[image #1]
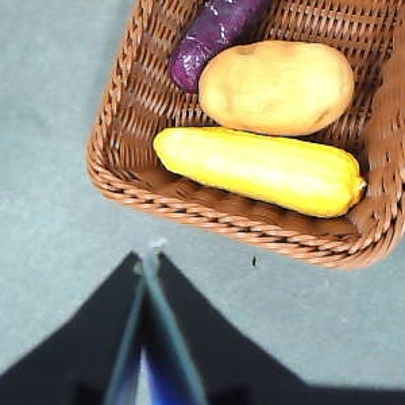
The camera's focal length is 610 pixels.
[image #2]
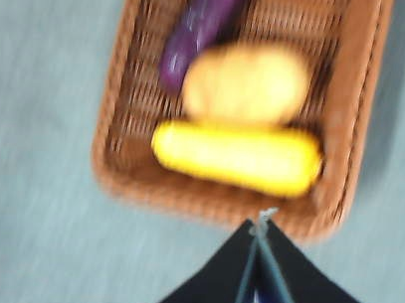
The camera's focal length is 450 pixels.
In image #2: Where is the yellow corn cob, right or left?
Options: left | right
right
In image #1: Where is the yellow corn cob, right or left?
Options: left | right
right
